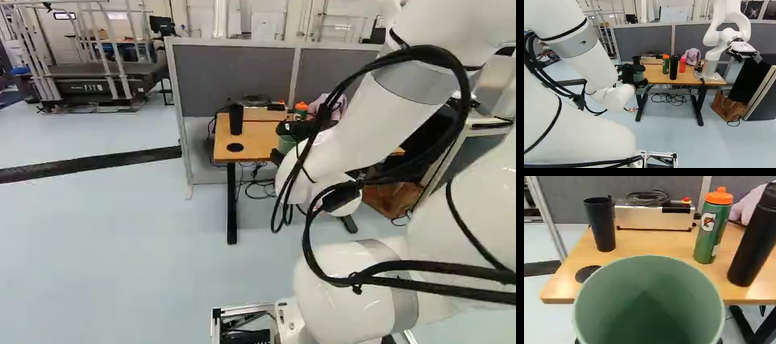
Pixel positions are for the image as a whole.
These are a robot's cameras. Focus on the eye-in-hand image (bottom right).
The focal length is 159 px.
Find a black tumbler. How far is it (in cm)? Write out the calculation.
Position in the image: (603, 226)
Opposite edges: (590, 227), (614, 221)
Span in pixels = √((614 - 590)² + (227 - 221)²) = 25 px
Physical span ≈ 8.2 cm
Distance = focal length · physical span / span in pixels = 159 · 8.2 / 25 = 52.2 cm
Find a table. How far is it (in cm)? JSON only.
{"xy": [657, 245], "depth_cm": 63.6}
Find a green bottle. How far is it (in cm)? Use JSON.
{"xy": [711, 230], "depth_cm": 46.1}
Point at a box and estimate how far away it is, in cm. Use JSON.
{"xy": [654, 217], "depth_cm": 70.3}
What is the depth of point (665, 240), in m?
0.668
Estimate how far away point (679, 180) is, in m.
0.791
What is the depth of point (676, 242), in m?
0.651
